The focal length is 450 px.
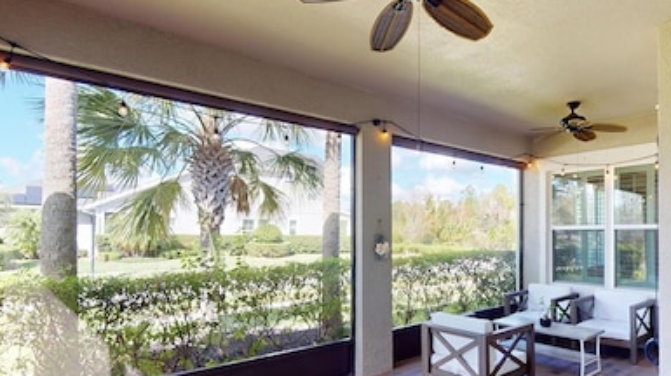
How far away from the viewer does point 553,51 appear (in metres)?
3.56

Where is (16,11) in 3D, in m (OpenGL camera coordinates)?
(-1.89, 1.05, -3.27)

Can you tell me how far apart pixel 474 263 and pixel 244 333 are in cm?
335

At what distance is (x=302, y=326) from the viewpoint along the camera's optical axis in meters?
4.34

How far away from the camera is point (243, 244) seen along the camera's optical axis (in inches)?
160

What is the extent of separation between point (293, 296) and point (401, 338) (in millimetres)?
1465

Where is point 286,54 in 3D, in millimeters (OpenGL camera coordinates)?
(-360, 1093, -4014)

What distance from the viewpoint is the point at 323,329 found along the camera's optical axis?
14.6 ft

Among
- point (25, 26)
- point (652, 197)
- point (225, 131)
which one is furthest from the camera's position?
point (652, 197)

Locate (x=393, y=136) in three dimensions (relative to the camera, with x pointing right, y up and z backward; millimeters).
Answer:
(673, 555, -5006)

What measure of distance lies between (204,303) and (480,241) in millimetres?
3813

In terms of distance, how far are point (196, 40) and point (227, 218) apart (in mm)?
1409

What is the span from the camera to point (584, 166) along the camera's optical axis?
5.85m

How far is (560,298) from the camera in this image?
16.0ft

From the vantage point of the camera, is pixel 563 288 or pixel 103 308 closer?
pixel 103 308

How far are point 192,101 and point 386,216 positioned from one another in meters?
2.12

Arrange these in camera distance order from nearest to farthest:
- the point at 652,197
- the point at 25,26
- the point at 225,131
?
the point at 25,26
the point at 225,131
the point at 652,197

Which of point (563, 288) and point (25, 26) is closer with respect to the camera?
point (25, 26)

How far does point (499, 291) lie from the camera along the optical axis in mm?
6138

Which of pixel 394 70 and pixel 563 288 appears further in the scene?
pixel 563 288

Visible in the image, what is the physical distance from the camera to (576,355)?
4143 mm

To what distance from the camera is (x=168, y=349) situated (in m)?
3.67

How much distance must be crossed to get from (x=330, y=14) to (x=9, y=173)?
2.32 metres
